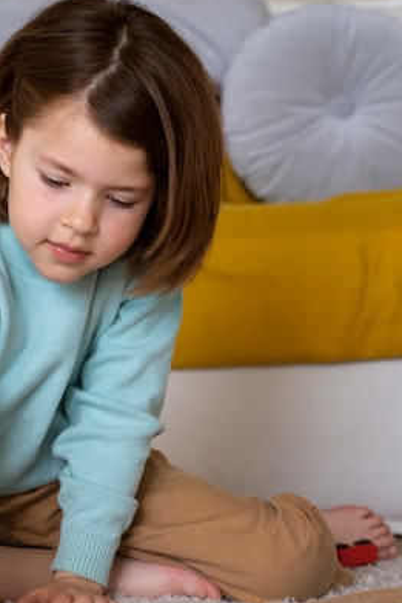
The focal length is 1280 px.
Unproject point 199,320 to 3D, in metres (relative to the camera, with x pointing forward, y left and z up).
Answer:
(1.64, 0.00, -0.02)

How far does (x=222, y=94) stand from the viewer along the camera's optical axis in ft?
7.36

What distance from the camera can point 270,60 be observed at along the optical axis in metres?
2.19

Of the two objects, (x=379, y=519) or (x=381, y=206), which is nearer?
(x=379, y=519)

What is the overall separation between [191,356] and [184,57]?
611mm

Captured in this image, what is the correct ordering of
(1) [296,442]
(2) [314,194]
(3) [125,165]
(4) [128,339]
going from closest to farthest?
(3) [125,165], (4) [128,339], (1) [296,442], (2) [314,194]

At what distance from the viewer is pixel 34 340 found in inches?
46.4

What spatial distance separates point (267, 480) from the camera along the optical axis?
164 centimetres

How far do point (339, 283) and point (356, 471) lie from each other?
24 cm

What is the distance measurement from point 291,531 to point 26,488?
26cm

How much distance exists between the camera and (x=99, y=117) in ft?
3.38

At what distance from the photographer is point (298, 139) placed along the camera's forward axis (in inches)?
84.3

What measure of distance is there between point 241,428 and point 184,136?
64 centimetres

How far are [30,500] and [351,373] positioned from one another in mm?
507

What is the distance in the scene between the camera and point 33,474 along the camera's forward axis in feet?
4.09

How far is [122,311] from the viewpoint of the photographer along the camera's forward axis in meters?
1.25

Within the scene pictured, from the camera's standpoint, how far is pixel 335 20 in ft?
7.28

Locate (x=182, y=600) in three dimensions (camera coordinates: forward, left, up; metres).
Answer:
(1.19, 0.02, -0.28)

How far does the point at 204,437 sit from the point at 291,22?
886 mm

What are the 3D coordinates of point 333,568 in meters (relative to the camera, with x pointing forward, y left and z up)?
(1.24, -0.13, -0.26)

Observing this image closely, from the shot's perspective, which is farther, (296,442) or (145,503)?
(296,442)

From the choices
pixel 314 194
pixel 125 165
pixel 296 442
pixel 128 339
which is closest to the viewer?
pixel 125 165
